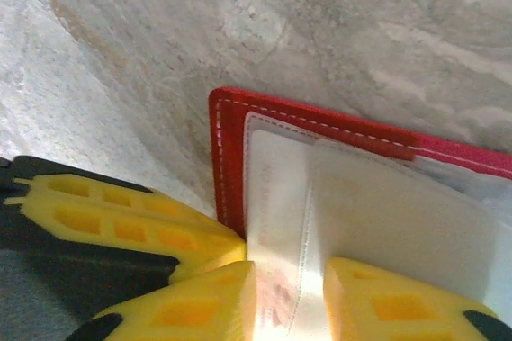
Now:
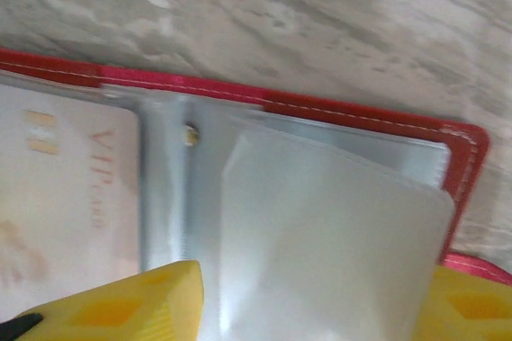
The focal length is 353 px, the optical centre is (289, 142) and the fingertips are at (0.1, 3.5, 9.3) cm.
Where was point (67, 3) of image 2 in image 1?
[395, 77]
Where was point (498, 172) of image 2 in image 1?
out of view
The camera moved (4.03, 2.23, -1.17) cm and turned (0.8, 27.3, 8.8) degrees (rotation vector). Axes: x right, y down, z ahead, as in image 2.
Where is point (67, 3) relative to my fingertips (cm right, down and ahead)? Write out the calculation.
Match in image 1: (395, 77)
Lens distortion: small
Corrected for the turn = (395, 77) rotated by (-0.8, -27.3, -8.8) degrees = (213, 81)
Shift in x = 213 - 67 = 146 px
Pixels from centre = 213 - 289 = -76 px
Depth = (focal length * move right - pixels from centre * move ahead) / shift = (353 * 4.03 - (-76) * (-1.17)) / 146 = (1422.59 - 88.92) / 146 = 1333.67 / 146 = 9.1 cm
Right of the camera = (x - centre x) * depth / focal length = (67 - 289) * 9.1 / 353 = -5.7 cm
Down from the camera = (y - centre y) * depth / focal length = (3 - 142) * 9.1 / 353 = -3.6 cm
From the fingertips = (right, down, depth) - fingertips = (-5.7, -3.6, 9.1) - (0.1, 3.5, 9.3) = (-5.8, -7.1, -0.2) cm
Would closing now pinch that exact spot? no
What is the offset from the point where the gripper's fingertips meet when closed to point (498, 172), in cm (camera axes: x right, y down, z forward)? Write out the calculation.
Match in image 1: out of view, so can't triangulate
Depth ~ 9.7 cm
Right of the camera = (x - centre x) * depth / focal length = (498 - 289) * 9.7 / 353 = 5.7 cm
Down from the camera = (y - centre y) * depth / focal length = (172 - 142) * 9.7 / 353 = 0.8 cm
From the fingertips = (right, down, depth) - fingertips = (5.7, 0.8, 9.7) - (0.1, 3.5, 9.3) = (5.6, -2.7, 0.4) cm
Would closing now pinch that exact spot? no
